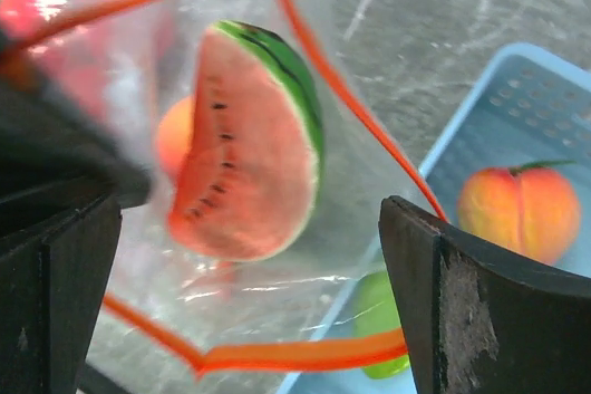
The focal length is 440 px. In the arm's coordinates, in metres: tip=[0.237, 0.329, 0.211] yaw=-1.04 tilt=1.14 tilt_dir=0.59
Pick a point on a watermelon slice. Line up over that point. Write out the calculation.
Watermelon slice: pixel (251, 170)
Spot straight below the gripper: (274, 216)
Error right in the image ≈ -0.009 m
Error up in the image ≈ 0.020 m
Image right, in the arm's axes = (cos(yaw), sin(yaw)) = (cos(-1.04), sin(-1.04)) = (0.506, -0.862)
Image up, in the arm's axes = (-sin(yaw), cos(yaw)) = (0.862, 0.506)
Move = error right * image right + error up * image up = -0.009 * (0.506, -0.862) + 0.020 * (0.862, 0.506) = (0.013, 0.018) m
Goal = tip + move = (0.237, 0.329) + (0.013, 0.018) = (0.250, 0.347) m
Length of the move = sqrt(0.013^2 + 0.018^2) = 0.022 m
Lined up before moving (within 0.02 m)? 0.022 >= 0.02, so no
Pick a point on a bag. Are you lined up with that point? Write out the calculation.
Bag: pixel (186, 36)
Spot straight below the gripper: (274, 216)
Error right in the image ≈ -0.095 m
Error up in the image ≈ 0.176 m
Image right, in the arm's axes = (cos(yaw), sin(yaw)) = (cos(-1.04), sin(-1.04)) = (0.506, -0.862)
Image up, in the arm's axes = (-sin(yaw), cos(yaw)) = (0.862, 0.506)
Move = error right * image right + error up * image up = -0.095 * (0.506, -0.862) + 0.176 * (0.862, 0.506) = (0.104, 0.171) m
Goal = tip + move = (0.237, 0.329) + (0.104, 0.171) = (0.341, 0.500) m
Length of the move = sqrt(0.104^2 + 0.171^2) = 0.200 m
Lined up (within 0.02 m)? 0.200 >= 0.02, so no
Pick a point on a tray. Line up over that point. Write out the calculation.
Tray: pixel (533, 108)
Spot straight below the gripper: (274, 216)
Error right in the image ≈ 0.172 m
Error up in the image ≈ 0.085 m
Image right, in the arm's axes = (cos(yaw), sin(yaw)) = (cos(-1.04), sin(-1.04)) = (0.506, -0.862)
Image up, in the arm's axes = (-sin(yaw), cos(yaw)) = (0.862, 0.506)
Move = error right * image right + error up * image up = 0.172 * (0.506, -0.862) + 0.085 * (0.862, 0.506) = (0.160, -0.105) m
Goal = tip + move = (0.237, 0.329) + (0.160, -0.105) = (0.397, 0.224) m
Length of the move = sqrt(0.160^2 + (-0.105)^2) = 0.191 m
Lined up before moving (within 0.02 m)? 0.191 >= 0.02, so no
